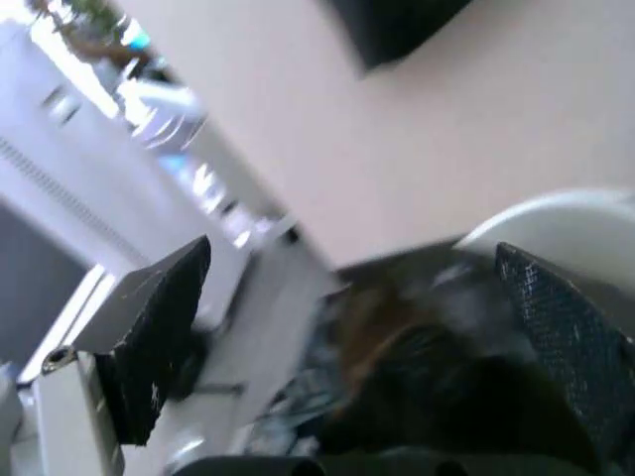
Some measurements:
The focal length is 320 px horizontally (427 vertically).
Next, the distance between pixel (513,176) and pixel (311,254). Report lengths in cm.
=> 75.0
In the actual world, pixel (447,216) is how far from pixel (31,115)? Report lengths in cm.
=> 123.1
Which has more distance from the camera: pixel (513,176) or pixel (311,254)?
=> pixel (311,254)
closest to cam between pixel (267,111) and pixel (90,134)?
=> pixel (267,111)
